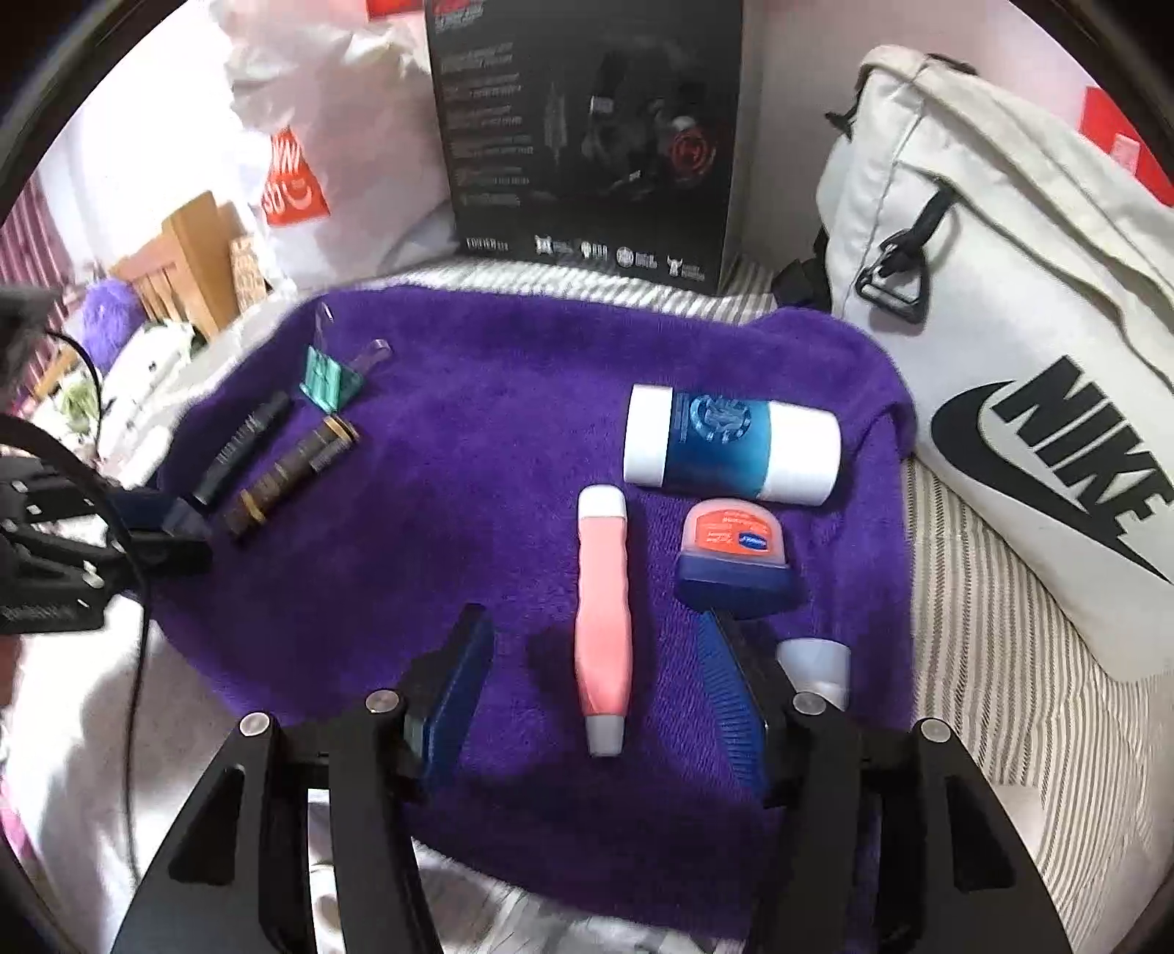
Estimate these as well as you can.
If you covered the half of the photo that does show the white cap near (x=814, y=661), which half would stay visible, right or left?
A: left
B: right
A: left
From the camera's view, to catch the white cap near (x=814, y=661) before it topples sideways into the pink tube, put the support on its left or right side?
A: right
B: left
B: left
